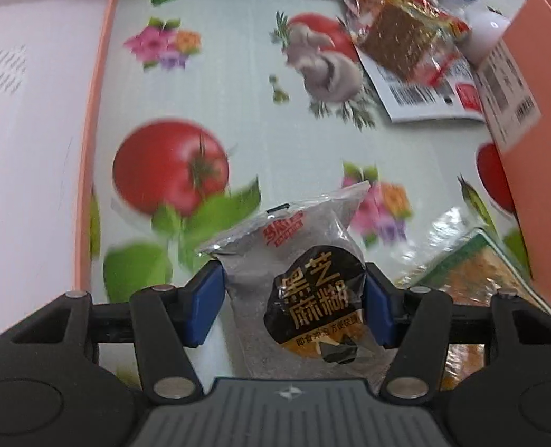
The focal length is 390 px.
Q1. closest to cam between the spot at pixel (215, 208) and the spot at pixel (493, 31)?
A1. The spot at pixel (215, 208).

Q2. What depth would a depth sensor at the camera report for the spot at pixel (294, 173)?
A2. 9.4 inches.

Q3. Determine whether the spot at pixel (222, 15) is positioned at a distance of less than 20 inches from the camera.
A3. Yes.

Q4. Need depth of the spot at pixel (226, 275) from the camera.
A4. 5.9 inches.

Q5. Could you estimate how far the spot at pixel (95, 241) is from the camera?
A5. 7.6 inches.

